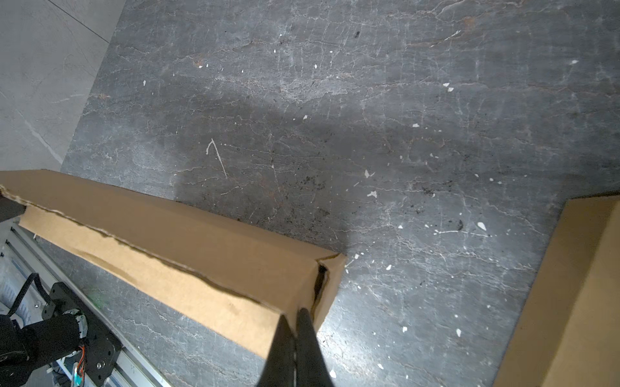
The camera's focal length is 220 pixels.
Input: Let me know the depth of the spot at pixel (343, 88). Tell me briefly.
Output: Approximately 288 millimetres.
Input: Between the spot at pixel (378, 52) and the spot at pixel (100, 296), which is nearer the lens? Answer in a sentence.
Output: I'd say the spot at pixel (378, 52).
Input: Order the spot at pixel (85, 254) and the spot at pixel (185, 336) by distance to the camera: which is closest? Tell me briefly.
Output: Going with the spot at pixel (85, 254).
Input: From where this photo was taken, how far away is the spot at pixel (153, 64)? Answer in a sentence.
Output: It's roughly 409 millimetres from the lens.
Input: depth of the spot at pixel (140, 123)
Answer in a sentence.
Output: The depth is 402 millimetres.
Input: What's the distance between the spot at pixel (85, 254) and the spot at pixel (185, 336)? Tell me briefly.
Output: 247 millimetres or so.
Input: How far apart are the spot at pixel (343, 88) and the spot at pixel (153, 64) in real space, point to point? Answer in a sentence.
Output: It comes to 363 millimetres.
